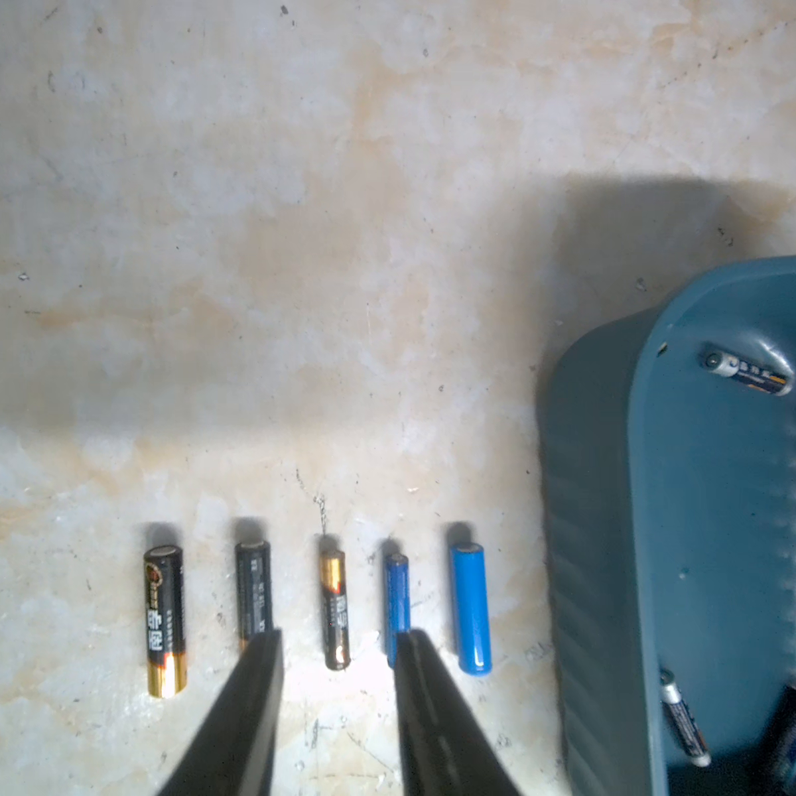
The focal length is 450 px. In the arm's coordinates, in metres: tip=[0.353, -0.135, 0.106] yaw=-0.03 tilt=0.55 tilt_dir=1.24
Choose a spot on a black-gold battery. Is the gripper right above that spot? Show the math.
Black-gold battery: at (333, 559)
Spot straight below the gripper: (313, 542)
Gap right in the image ≈ 0.007 m
Gap up in the image ≈ -0.005 m
Image right, in the arm's axes = (cos(yaw), sin(yaw)) = (cos(-0.03), sin(-0.03)) = (1.000, -0.030)
Image up, in the arm's axes = (-sin(yaw), cos(yaw)) = (0.030, 1.000)
Move = gap right × image right + gap up × image up = 0.007 × (1.000, -0.030) + (-0.005) × (0.030, 1.000) = (0.007, -0.005) m
Goal = tip + move = (0.353, -0.135) + (0.007, -0.005) = (0.360, -0.140) m
Length of the move = √(0.007² + (-0.005)²) = 0.009 m
Lined up (within 0.02 m)? 0.009 < 0.02, so yes
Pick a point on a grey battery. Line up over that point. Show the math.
Grey battery: at (722, 363)
Spot straight below the gripper: (313, 542)
Gap right in the image ≈ 0.187 m
Gap up in the image ≈ 0.072 m
Image right, in the arm's axes = (cos(yaw), sin(yaw)) = (cos(-0.03), sin(-0.03)) = (1.000, -0.030)
Image up, in the arm's axes = (-sin(yaw), cos(yaw)) = (0.030, 1.000)
Move = gap right × image right + gap up × image up = 0.187 × (1.000, -0.030) + 0.072 × (0.030, 1.000) = (0.189, 0.066) m
Goal = tip + move = (0.353, -0.135) + (0.189, 0.066) = (0.542, -0.069) m
Length of the move = √(0.189² + 0.066²) = 0.200 m
Already lined up (within 0.02 m)? 0.200 ≥ 0.02, so no
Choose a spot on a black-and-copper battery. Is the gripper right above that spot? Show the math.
Black-and-copper battery: at (164, 559)
Spot straight below the gripper: (313, 542)
Gap right in the image ≈ -0.055 m
Gap up in the image ≈ 0.000 m
Image right, in the arm's axes = (cos(yaw), sin(yaw)) = (cos(-0.03), sin(-0.03)) = (1.000, -0.030)
Image up, in the arm's axes = (-sin(yaw), cos(yaw)) = (0.030, 1.000)
Move = gap right × image right + gap up × image up = -0.055 × (1.000, -0.030) + 0.000 × (0.030, 1.000) = (-0.055, 0.002) m
Goal = tip + move = (0.353, -0.135) + (-0.055, 0.002) = (0.298, -0.133) m
Length of the move = √((-0.055)² + 0.002²) = 0.055 m
Lined up (within 0.02 m)? 0.055 ≥ 0.02, so no
